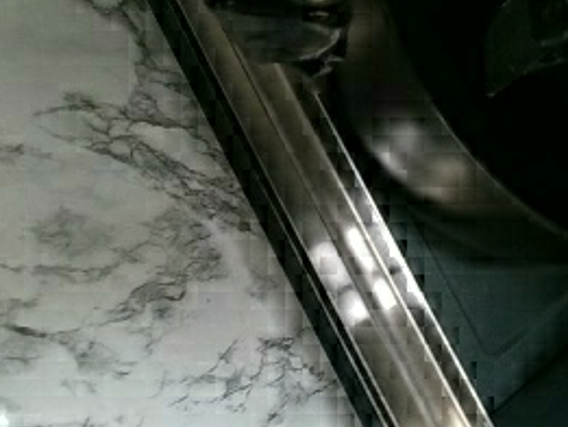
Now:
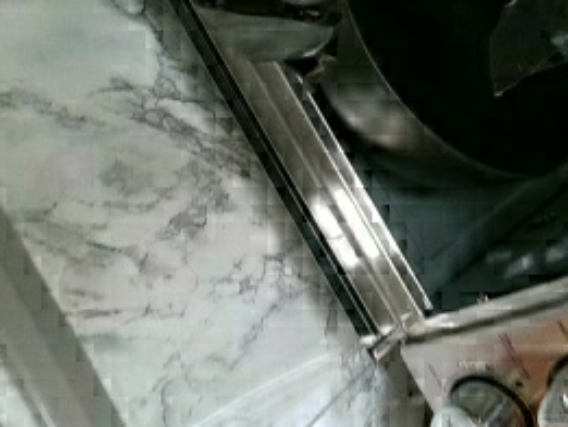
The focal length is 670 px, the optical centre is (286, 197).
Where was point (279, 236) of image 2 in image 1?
[287, 312]
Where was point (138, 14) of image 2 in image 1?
[113, 9]
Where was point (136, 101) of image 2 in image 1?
[98, 125]
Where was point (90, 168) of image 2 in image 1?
[21, 218]
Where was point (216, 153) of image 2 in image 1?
[206, 197]
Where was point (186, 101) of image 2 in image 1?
[169, 126]
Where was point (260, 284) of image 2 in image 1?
[254, 383]
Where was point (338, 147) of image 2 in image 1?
[370, 200]
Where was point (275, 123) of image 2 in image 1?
[283, 163]
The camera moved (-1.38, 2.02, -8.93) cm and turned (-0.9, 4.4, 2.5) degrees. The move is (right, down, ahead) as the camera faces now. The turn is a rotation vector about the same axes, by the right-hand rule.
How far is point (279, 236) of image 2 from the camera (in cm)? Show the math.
In image 1: (287, 312)
Lens distortion: small
With the camera's turn undone = (287, 312) rotated by (0.9, -4.4, -2.5) degrees = (240, 302)
Parallax in y = 302 - 236 = 66 px
Pixels from centre = 302 - 197 = 105 px
Depth = (focal length * move down - pixels from centre * move ahead) / parallax = (670 * 2.02 - 105 * (-8.93)) / 66 = (1353.4 - (-937.65)) / 66 = 2291.05 / 66 = 34.7 cm
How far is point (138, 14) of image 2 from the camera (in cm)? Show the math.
In image 1: (113, 9)
Lens distortion: small
With the camera's turn undone = (113, 9) rotated by (0.9, -4.4, -2.5) degrees = (47, 2)
Parallax in x = 47 - 138 = -91 px
Pixels from centre = 47 - 286 = -239 px
Depth = (focal length * move right - pixels from centre * move ahead) / parallax = (670 * (-1.38) - (-239) * (-8.93)) / (-91) = (-924.6 - 2134.27) / (-91) = -3058.87 / (-91) = 33.6 cm
